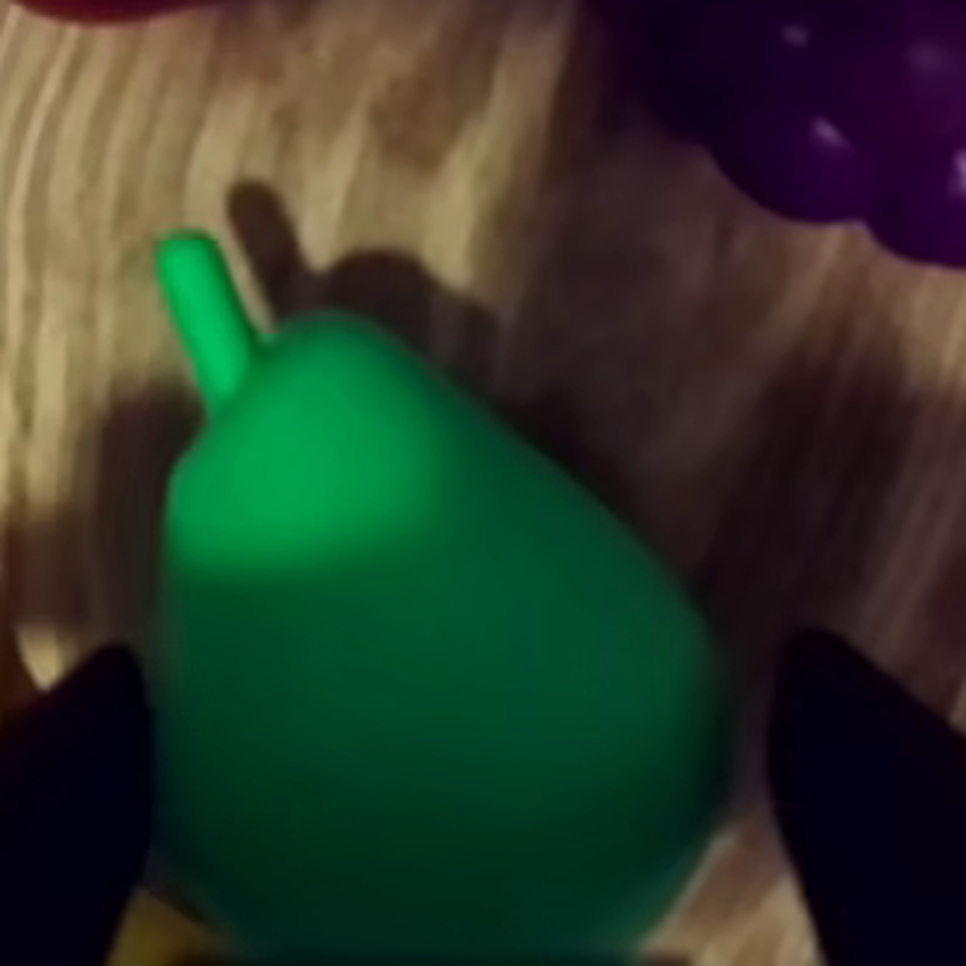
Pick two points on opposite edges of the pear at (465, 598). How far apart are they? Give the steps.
Real size ≈ 5.3 cm
Edge pixels: (160, 594), (687, 602)
Size in pixels = √((687 - 160)² + (602 - 594)²) = 527 px
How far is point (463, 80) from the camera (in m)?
0.14
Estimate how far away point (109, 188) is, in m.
0.14
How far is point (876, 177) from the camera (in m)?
0.11
